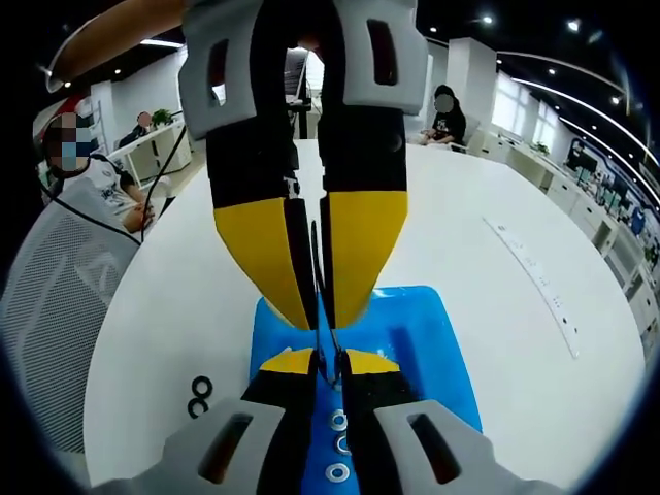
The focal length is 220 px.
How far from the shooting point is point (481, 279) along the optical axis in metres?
0.215

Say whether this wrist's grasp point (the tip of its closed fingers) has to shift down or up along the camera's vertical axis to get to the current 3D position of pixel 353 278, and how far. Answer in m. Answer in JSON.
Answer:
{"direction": "up", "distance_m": 0.054}

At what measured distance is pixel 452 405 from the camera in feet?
0.303

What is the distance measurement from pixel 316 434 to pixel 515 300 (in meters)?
0.255

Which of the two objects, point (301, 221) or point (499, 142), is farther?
point (499, 142)

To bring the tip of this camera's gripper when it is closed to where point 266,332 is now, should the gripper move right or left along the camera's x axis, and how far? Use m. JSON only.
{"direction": "left", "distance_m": 0.046}

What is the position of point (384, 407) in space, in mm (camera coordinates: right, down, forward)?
(17, 51, 57)

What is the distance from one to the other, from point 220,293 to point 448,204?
372 mm

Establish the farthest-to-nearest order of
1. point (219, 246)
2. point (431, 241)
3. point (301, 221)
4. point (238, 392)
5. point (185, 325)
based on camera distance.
1. point (431, 241)
2. point (219, 246)
3. point (185, 325)
4. point (238, 392)
5. point (301, 221)

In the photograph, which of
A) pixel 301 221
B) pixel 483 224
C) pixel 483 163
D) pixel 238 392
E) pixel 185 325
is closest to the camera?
pixel 301 221

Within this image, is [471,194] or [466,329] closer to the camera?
[466,329]

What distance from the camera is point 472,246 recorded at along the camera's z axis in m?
0.260

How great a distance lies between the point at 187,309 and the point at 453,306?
26.5 cm

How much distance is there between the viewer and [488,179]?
0.483 metres

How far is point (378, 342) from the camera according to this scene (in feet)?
0.529

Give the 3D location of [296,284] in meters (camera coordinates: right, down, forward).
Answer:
(-0.011, 0.010, 0.064)

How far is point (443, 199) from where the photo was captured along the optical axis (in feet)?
1.172

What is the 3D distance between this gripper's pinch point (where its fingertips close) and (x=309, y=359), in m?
0.039

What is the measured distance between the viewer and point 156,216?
2.076ft

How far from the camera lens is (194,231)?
0.266 m

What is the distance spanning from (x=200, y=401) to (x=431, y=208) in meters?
0.387

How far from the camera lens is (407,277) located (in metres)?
0.218

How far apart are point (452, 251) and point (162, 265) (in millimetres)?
372

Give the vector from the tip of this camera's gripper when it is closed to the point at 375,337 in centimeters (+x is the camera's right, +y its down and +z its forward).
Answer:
(3.1, 0.7, 3.9)

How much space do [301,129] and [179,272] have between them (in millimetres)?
847

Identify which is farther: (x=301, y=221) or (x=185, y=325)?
(x=185, y=325)

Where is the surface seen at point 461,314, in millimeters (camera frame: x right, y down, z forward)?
(129, 62, 184)
